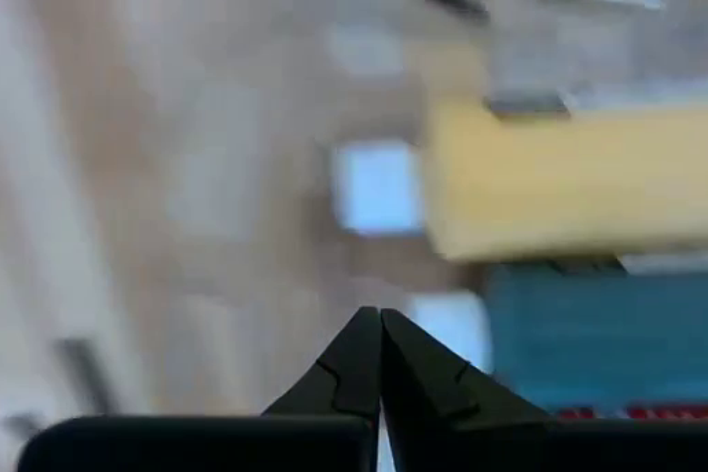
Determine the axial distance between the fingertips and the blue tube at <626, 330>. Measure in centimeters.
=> 3.8 centimeters.
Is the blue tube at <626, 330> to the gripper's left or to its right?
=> Pretty sure it's right.
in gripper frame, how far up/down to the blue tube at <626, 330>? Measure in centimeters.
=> Move the gripper 2.4 centimeters down.
